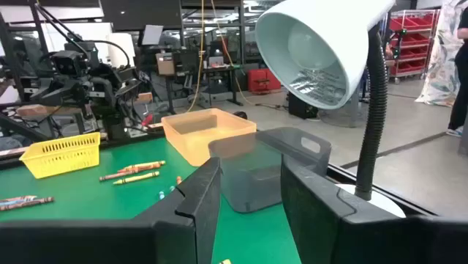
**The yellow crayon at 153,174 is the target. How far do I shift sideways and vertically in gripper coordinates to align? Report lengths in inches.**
7.0 left / 8.3 down

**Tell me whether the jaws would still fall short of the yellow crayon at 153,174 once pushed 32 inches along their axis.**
No.

